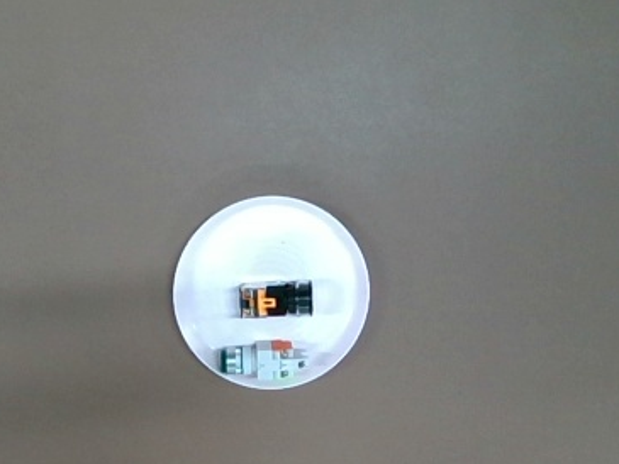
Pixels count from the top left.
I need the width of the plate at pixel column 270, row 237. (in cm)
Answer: 18.5 centimeters
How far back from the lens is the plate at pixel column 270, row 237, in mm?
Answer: 624 millimeters
